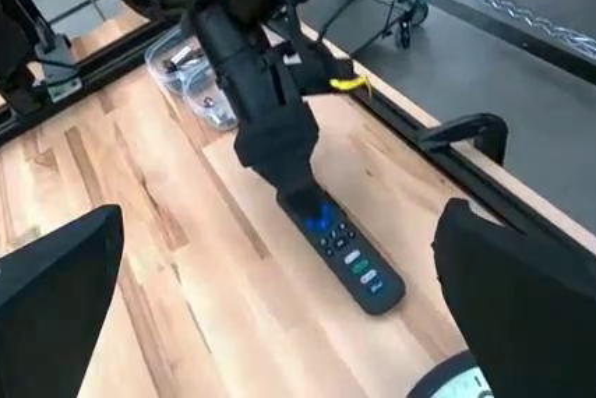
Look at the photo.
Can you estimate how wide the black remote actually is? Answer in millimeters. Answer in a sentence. Width-wise, the black remote comes in at 42 millimetres.
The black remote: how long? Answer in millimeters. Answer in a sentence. The estimate for the length of the black remote is 123 millimetres.
